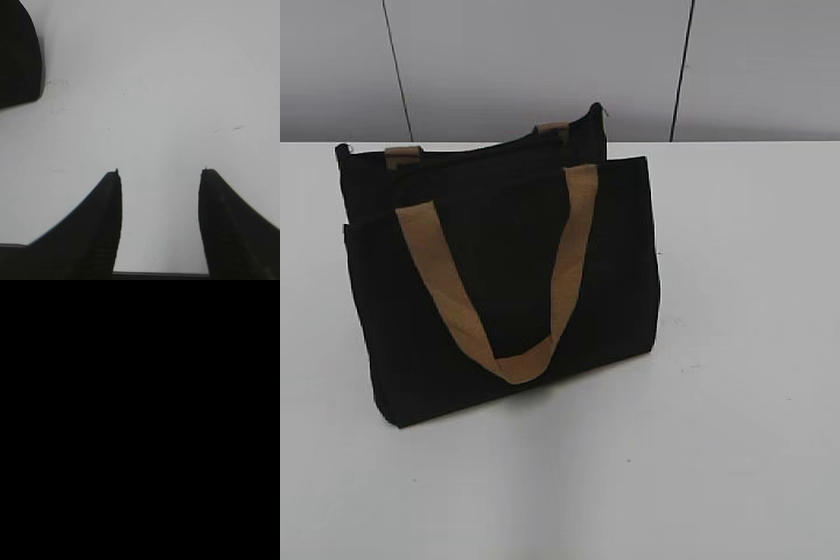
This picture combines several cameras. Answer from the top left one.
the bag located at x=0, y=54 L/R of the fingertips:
left
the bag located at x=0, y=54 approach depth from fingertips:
0.27 m
